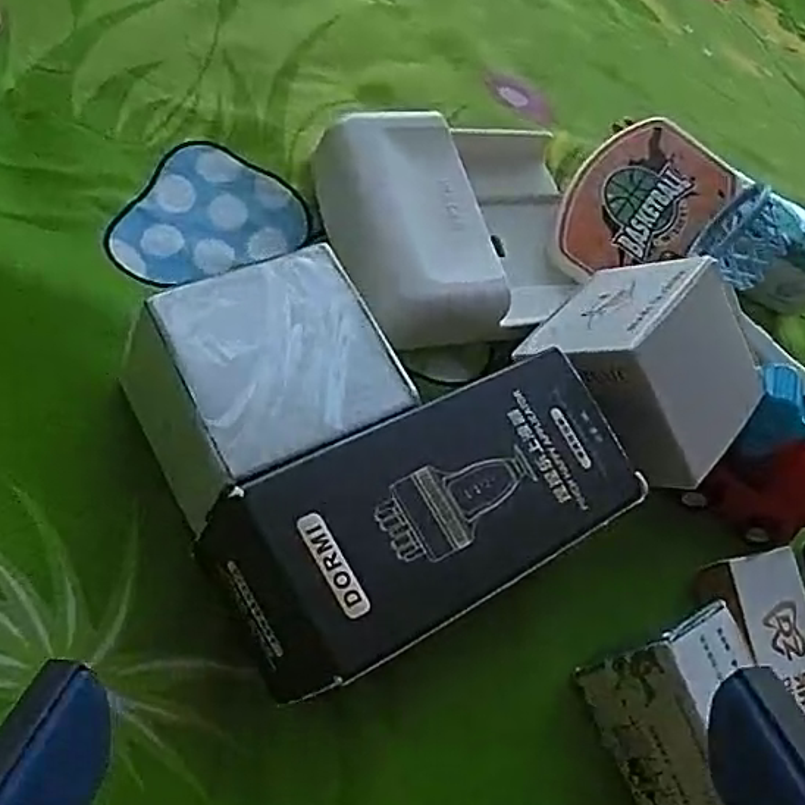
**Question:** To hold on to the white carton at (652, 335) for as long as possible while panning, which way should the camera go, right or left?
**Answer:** right

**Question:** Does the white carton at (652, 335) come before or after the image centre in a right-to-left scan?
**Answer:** before

